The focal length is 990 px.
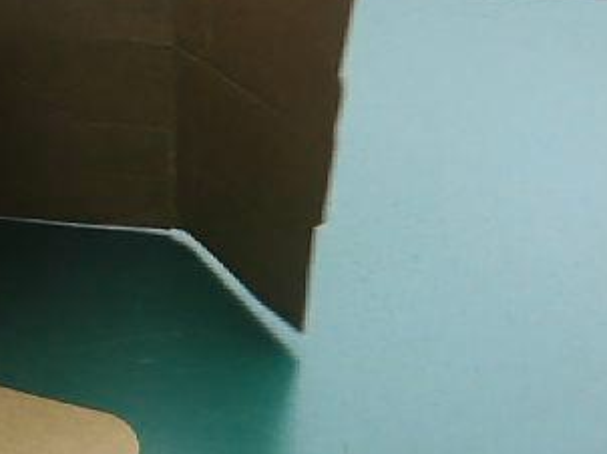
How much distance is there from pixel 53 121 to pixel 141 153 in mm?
39

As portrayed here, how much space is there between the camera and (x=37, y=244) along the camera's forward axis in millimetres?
432

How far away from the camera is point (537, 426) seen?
0.380 metres

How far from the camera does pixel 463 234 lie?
0.480 metres

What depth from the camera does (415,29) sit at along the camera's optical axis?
668mm

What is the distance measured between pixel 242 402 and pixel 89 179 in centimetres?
12.9

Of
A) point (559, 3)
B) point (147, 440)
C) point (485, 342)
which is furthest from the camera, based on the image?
point (559, 3)

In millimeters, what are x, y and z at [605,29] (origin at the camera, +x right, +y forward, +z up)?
(208, 704, 136)

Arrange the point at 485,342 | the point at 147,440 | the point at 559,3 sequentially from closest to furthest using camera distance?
1. the point at 147,440
2. the point at 485,342
3. the point at 559,3

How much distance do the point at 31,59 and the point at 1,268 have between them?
0.089m

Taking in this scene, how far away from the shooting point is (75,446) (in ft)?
1.116

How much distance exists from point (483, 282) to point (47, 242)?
0.641 ft

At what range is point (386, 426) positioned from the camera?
369mm

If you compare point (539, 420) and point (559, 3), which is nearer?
point (539, 420)

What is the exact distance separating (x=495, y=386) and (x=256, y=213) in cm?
11.8

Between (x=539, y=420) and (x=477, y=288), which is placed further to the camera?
(x=477, y=288)

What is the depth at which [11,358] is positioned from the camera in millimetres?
372

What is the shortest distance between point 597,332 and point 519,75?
243 millimetres

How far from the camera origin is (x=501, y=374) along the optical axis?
0.401 m

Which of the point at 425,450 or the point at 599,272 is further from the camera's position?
the point at 599,272

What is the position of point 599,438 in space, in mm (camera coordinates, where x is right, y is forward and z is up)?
(113, 379, -81)

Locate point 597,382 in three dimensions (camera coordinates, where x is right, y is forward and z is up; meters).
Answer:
(0.119, 0.406, -0.063)

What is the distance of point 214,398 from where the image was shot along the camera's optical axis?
369 mm
